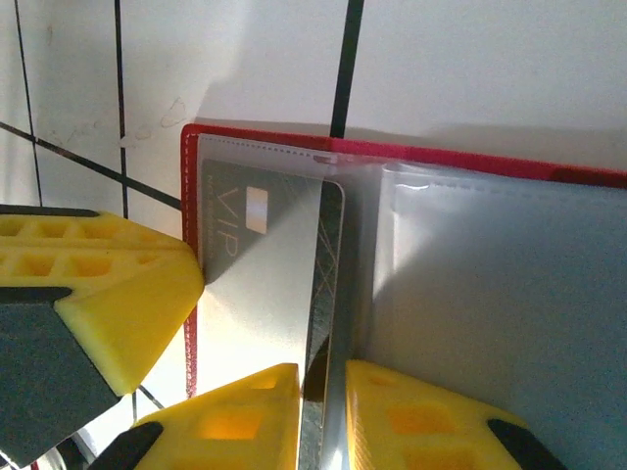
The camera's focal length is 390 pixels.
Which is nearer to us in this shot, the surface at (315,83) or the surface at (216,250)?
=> The surface at (315,83)
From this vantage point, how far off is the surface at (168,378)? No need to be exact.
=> About 6 inches
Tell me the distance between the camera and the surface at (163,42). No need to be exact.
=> About 5 inches
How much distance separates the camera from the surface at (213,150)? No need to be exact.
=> About 4 inches
